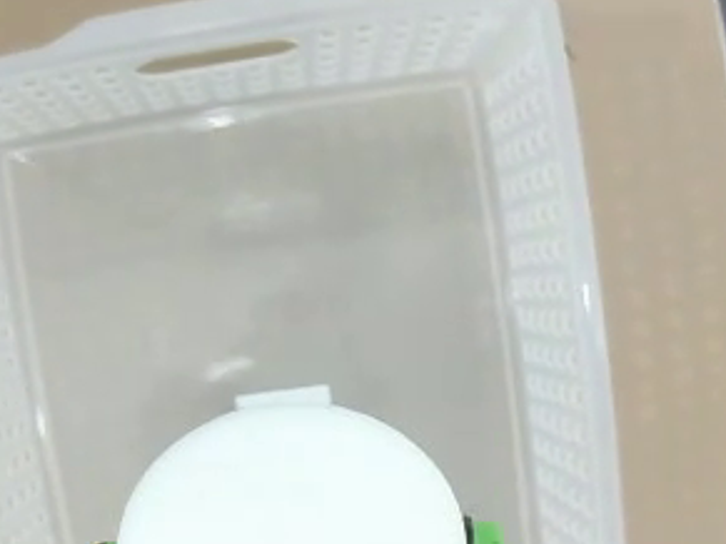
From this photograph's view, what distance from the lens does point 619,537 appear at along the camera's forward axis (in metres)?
0.28

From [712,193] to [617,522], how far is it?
15.3cm

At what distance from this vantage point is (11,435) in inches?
12.20

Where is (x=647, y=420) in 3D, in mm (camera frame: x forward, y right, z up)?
(357, 117, -58)

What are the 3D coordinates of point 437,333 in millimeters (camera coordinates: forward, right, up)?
(347, 29, -23)

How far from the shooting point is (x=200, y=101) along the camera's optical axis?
330mm

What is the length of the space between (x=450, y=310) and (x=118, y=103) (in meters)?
0.15

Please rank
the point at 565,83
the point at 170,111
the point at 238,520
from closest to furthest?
the point at 238,520
the point at 565,83
the point at 170,111

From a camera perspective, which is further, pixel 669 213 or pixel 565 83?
pixel 669 213

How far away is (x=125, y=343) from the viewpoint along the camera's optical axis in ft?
1.10

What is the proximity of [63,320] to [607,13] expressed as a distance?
250mm

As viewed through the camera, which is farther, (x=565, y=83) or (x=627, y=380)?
(x=627, y=380)

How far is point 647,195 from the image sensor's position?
1.173 feet

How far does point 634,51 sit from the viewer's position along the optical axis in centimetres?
35.8

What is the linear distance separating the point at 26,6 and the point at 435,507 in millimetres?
286

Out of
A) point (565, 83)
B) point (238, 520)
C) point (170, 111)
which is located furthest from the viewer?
point (170, 111)

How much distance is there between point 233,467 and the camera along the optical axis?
0.14 meters

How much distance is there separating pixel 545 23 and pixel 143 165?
15.8 centimetres

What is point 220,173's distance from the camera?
0.34 m

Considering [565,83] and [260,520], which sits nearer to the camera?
[260,520]

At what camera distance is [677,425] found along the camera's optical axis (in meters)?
0.36

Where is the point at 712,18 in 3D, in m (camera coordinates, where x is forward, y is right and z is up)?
(0.361, 0.150, 0.111)

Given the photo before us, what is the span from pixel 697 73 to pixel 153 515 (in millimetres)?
313
